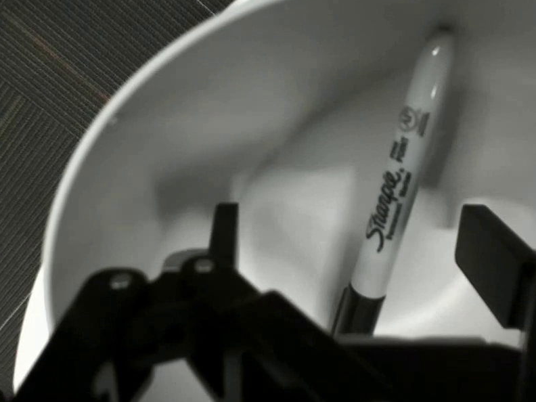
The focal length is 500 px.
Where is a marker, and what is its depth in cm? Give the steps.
Pixel: (364, 294)
Edges: (379, 178), (417, 190)
Size in pixels = √((417 - 379)² + (190 - 178)²) = 40 px
Actual size ≈ 1.2 cm
Distance from the camera = focal length × actual size / size in pixels = 500 × 1.2 / 40 = 15.0 cm
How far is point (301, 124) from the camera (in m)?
0.170
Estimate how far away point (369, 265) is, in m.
0.159
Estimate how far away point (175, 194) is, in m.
0.157
